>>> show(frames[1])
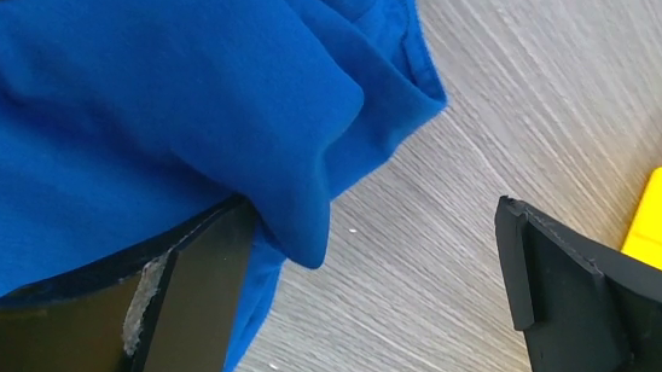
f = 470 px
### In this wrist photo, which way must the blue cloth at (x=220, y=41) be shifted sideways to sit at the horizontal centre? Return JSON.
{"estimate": "right"}

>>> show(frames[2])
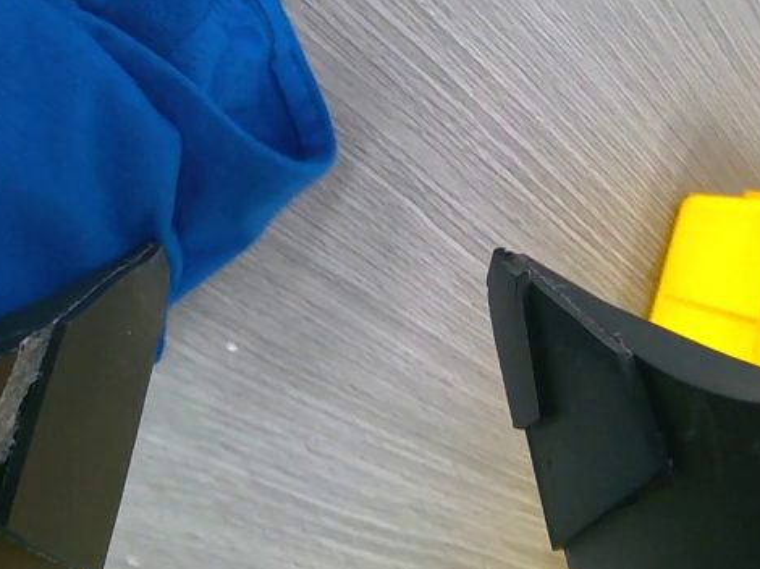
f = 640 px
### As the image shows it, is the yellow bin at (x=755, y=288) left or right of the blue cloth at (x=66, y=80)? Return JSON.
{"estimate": "right"}

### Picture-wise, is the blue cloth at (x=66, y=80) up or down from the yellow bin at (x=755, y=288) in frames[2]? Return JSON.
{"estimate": "up"}

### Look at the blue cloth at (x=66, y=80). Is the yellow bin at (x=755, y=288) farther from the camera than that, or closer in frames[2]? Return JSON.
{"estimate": "farther"}

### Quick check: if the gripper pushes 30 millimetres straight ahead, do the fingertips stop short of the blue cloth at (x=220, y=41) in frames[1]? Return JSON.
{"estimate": false}

